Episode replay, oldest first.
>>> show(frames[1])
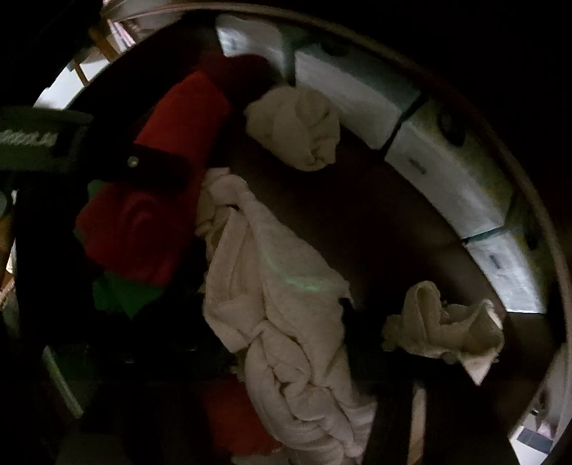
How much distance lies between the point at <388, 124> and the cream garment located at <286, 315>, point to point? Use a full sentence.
As the crow flies, the point at <388, 124> to the cream garment located at <286, 315> is 12.6 centimeters.
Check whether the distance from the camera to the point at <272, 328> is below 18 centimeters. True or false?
true
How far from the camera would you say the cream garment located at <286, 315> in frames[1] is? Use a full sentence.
In camera coordinates, the cream garment located at <286, 315> in frames[1] has a depth of 8.3 centimeters.
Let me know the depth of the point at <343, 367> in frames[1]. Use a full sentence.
The distance from the camera to the point at <343, 367> in frames[1] is 7.6 centimeters.
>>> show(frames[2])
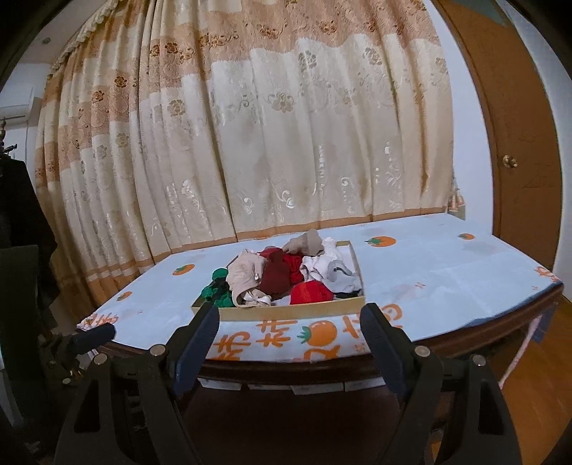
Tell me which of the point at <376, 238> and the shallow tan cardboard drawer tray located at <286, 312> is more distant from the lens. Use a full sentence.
Of the point at <376, 238> and the shallow tan cardboard drawer tray located at <286, 312>, the one with the larger depth is the point at <376, 238>.
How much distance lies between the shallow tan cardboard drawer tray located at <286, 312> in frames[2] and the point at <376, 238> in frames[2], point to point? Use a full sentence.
The 3D distance between the shallow tan cardboard drawer tray located at <286, 312> in frames[2] and the point at <376, 238> in frames[2] comes to 38.0 centimeters.
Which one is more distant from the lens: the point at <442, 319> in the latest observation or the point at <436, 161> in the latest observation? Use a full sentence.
Between the point at <442, 319> in the latest observation and the point at <436, 161> in the latest observation, the more distant from the lens is the point at <436, 161> in the latest observation.
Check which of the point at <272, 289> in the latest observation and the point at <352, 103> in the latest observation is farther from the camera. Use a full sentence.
In terms of distance to the camera, between the point at <272, 289> in the latest observation and the point at <352, 103> in the latest observation the larger belongs to the point at <352, 103> in the latest observation.
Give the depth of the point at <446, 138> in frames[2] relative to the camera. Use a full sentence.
The point at <446, 138> in frames[2] has a depth from the camera of 56.6 centimeters.
